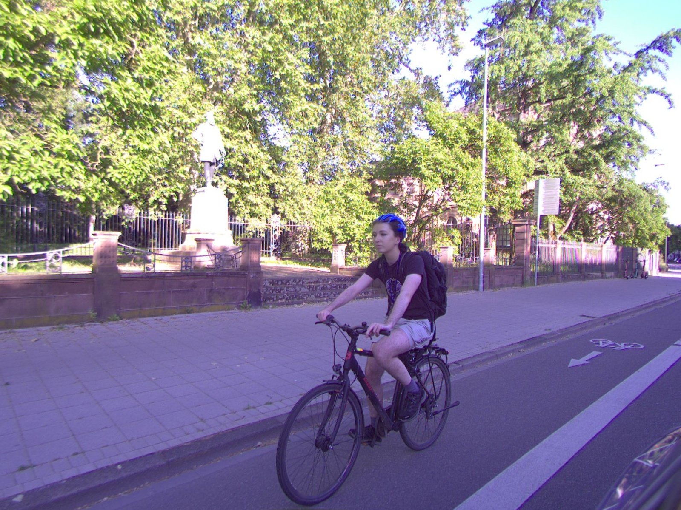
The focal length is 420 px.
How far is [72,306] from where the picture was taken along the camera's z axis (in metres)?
6.58

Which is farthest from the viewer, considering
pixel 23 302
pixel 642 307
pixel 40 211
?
pixel 40 211

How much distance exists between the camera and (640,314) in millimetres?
12012

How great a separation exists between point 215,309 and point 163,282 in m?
1.22

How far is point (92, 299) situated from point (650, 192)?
105 feet

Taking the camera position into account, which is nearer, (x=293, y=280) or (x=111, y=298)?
(x=111, y=298)

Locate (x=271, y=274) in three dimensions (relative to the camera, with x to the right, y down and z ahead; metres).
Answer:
(-1.98, 0.53, 11.87)

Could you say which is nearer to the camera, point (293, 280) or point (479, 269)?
point (293, 280)

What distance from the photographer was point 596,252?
2559cm

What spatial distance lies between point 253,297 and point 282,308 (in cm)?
69

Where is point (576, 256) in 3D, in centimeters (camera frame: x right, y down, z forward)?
(1225, 4, 2316)

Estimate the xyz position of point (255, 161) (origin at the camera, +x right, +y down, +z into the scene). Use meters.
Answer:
(-4.79, -4.99, 23.12)

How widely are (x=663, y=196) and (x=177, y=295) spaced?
111 ft

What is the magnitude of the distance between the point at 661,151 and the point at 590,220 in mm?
6700

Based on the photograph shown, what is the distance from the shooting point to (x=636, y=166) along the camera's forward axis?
30112 mm

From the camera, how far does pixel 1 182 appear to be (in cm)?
529

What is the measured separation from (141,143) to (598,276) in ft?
85.9

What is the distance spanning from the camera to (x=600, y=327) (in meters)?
9.49

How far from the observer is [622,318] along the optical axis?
1123 centimetres

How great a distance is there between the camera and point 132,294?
7.24m

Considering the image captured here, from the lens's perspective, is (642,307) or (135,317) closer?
(135,317)

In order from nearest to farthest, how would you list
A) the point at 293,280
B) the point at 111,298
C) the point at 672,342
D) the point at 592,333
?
the point at 111,298 → the point at 672,342 → the point at 592,333 → the point at 293,280

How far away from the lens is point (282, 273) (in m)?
12.3
